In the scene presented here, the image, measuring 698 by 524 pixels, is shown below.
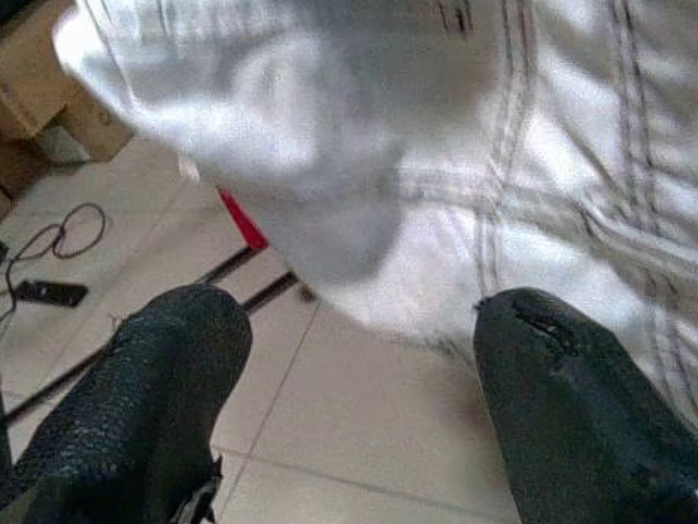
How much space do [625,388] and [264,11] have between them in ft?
0.486

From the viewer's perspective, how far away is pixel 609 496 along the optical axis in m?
0.064

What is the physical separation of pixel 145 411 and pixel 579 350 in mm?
51

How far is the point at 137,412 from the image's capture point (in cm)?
6.3

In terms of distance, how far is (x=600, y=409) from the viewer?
0.222ft

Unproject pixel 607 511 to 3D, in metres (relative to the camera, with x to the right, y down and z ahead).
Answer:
(0.027, 0.026, 0.065)

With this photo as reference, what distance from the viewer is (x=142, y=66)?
192mm

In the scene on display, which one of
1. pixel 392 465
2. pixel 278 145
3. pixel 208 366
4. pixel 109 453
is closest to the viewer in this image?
pixel 109 453

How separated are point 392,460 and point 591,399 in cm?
79.7

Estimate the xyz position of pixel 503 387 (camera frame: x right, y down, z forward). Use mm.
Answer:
(23, 19, 92)

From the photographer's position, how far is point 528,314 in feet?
0.284

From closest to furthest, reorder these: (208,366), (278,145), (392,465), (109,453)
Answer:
(109,453) < (208,366) < (278,145) < (392,465)

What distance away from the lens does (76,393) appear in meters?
0.062

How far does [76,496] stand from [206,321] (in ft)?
0.112

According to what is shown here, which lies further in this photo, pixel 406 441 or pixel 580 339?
pixel 406 441

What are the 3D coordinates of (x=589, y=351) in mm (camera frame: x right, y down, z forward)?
(28, 11, 73)

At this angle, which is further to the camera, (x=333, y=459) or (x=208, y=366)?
(x=333, y=459)

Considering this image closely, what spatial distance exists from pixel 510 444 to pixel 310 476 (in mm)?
800

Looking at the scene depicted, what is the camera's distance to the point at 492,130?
0.188m

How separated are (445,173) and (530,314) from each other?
12.4 centimetres

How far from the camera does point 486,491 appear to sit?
2.506 ft

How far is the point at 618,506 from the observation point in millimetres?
63

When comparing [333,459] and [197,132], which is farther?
[333,459]
